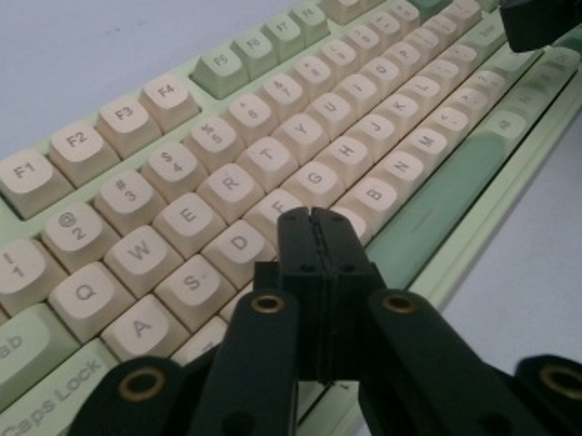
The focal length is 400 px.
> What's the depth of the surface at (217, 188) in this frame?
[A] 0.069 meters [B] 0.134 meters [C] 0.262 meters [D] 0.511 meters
[B] 0.134 meters
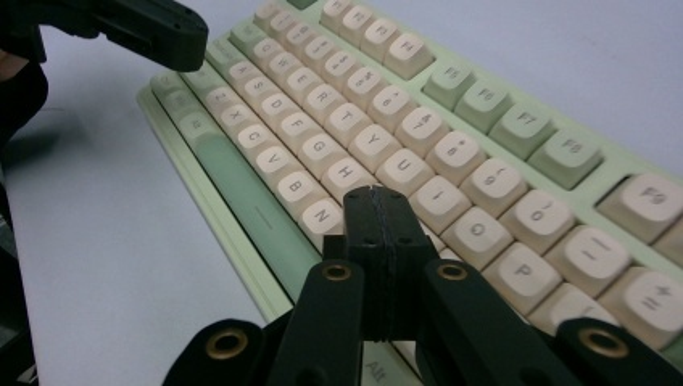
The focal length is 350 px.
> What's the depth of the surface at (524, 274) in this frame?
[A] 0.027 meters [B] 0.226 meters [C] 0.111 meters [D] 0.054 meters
[C] 0.111 meters
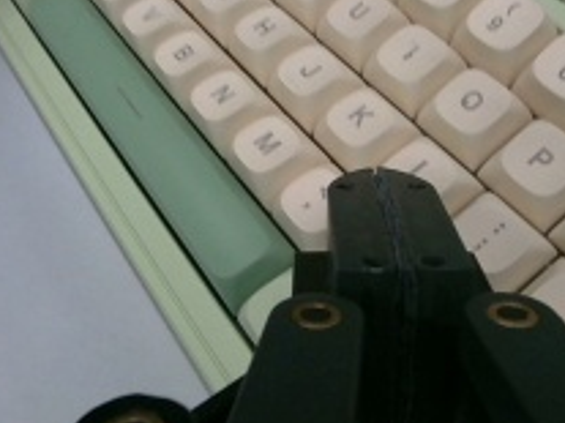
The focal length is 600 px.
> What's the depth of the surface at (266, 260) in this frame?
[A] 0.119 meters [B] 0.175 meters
[A] 0.119 meters
